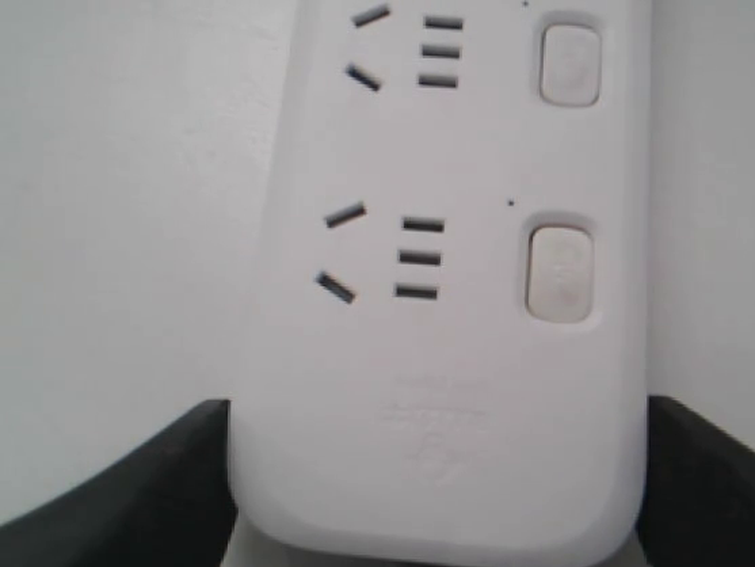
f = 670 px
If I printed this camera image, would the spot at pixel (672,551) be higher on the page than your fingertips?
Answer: No.
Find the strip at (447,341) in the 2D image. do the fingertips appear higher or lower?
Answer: Lower.
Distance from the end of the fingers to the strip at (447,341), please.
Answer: 1.0 in.
